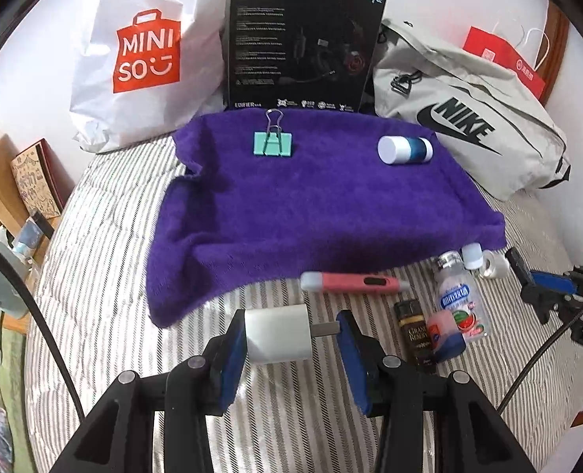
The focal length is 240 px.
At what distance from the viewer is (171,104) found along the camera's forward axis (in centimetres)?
25.0

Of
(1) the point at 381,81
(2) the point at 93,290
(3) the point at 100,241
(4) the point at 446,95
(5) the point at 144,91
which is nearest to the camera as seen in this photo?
(2) the point at 93,290

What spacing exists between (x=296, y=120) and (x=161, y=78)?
0.593 ft

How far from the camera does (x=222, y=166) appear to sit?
250 mm

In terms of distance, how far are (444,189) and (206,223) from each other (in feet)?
0.95

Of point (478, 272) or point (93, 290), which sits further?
point (478, 272)

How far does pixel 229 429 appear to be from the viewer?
115 mm

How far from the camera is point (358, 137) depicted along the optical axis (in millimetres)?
308

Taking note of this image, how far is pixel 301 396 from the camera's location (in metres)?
0.13

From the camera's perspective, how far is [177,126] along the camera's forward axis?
11.32 inches

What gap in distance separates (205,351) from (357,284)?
12.3 cm

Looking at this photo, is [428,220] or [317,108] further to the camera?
[317,108]

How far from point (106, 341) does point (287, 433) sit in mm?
152

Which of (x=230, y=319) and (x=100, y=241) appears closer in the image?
(x=230, y=319)

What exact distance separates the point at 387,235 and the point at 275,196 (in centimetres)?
11.1

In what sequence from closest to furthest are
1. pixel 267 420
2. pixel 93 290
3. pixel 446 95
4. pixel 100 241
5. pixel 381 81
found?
pixel 267 420, pixel 93 290, pixel 100 241, pixel 446 95, pixel 381 81

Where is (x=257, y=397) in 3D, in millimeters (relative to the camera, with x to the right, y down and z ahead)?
(-23, 104, 131)

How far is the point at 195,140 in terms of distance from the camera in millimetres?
229

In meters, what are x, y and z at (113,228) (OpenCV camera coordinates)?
(-0.182, -0.011, 0.200)

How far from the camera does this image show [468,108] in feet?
0.83

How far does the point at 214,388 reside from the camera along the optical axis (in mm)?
62

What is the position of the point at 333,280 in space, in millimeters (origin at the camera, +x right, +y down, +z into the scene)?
(30, 32, 171)

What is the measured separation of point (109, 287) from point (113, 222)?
0.08m
